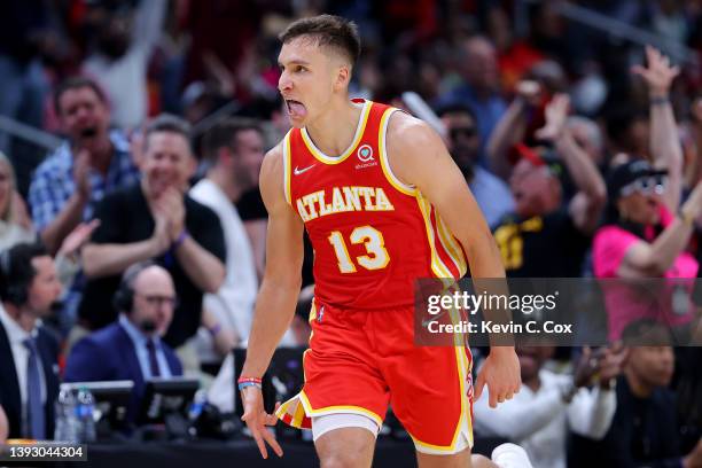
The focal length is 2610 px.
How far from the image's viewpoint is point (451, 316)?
34.4ft

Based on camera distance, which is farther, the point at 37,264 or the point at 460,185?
the point at 37,264

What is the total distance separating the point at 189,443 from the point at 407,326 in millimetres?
3180

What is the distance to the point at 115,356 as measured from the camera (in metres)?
14.6

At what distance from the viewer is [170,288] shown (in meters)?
15.2

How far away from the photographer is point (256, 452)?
521 inches

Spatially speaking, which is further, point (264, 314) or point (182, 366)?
point (182, 366)

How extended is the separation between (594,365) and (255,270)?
369 centimetres

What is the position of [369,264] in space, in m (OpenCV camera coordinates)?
(0.08, 0.12, 10.40)

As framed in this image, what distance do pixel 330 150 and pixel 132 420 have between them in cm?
395

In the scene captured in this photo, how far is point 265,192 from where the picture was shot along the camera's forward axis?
10726mm

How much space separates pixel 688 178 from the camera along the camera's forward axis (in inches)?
758

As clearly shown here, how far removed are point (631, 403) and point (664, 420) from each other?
0.22 meters

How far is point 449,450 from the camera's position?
10340 millimetres

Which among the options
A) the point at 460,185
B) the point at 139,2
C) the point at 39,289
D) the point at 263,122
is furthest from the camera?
the point at 139,2

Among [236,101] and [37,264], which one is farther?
[236,101]

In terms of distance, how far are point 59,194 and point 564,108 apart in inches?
141

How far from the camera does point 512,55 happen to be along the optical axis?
88.8ft

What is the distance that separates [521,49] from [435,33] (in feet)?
3.12

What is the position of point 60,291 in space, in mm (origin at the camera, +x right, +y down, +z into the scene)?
(-1633, 325, 14679)

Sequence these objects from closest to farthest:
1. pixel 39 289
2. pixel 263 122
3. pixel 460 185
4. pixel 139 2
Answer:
pixel 460 185 → pixel 39 289 → pixel 263 122 → pixel 139 2

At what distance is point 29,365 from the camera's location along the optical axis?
13.7 meters

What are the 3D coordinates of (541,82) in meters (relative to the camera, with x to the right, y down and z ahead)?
(1.56, -1.24, 21.38)
